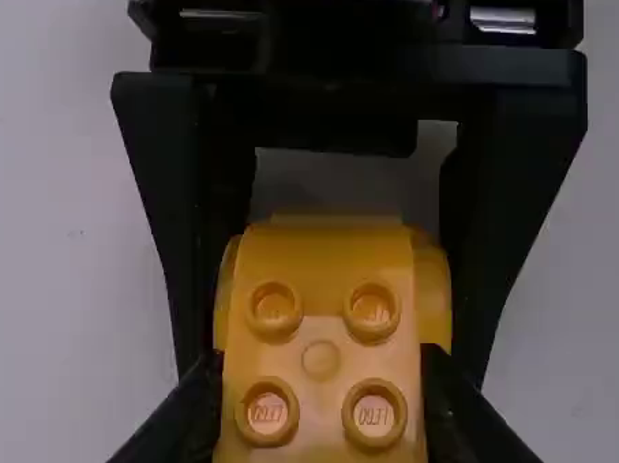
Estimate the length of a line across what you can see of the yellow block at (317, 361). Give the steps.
Real size ≈ 3.2 cm
Edges: (226, 360), (419, 364)
Apparent size = √((419 − 226)² + (364 − 360)²) = 193 px
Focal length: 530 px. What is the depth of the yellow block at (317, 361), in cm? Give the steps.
Depth = focal length × real size ÷ apparent size = 530 × 3.2 ÷ 193 = 8.8 cm
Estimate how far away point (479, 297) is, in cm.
11.2
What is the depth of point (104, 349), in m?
0.146
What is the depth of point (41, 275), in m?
0.159
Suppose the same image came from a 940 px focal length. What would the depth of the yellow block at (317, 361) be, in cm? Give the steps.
Depth = focal length × real size ÷ apparent size = 940 × 3.2 ÷ 193 = 15.6 cm
